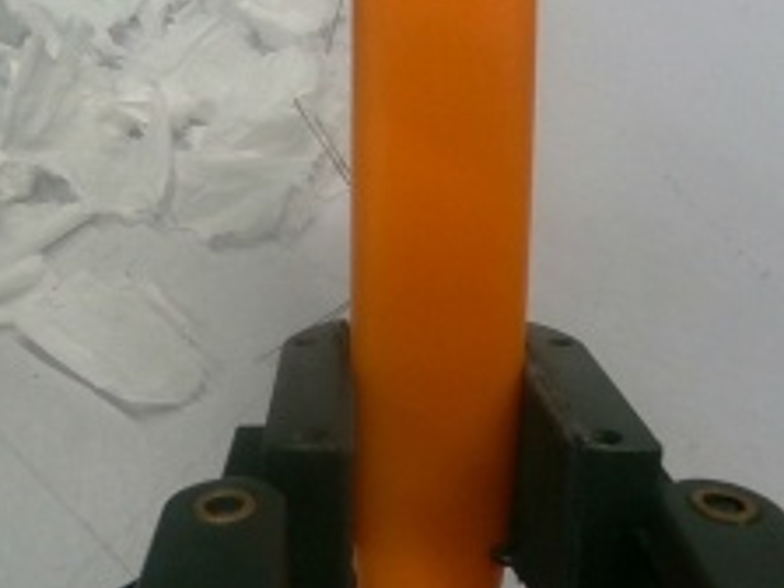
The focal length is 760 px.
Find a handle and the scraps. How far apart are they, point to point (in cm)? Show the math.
Handle: pixel (442, 274), depth ≈ 8.9 cm
Scraps: pixel (127, 148), depth ≈ 25.2 cm
Gap in the image plane ≈ 10.3 cm
Depth gap = 25.2 − 8.9 = 16.3 cm
Distance = √(gap in the image plane² + depth gap²) = √(10.3² + 16.3²) = 19.3 cm
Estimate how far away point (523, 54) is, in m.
0.086
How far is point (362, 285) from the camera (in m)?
0.091
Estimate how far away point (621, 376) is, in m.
0.189
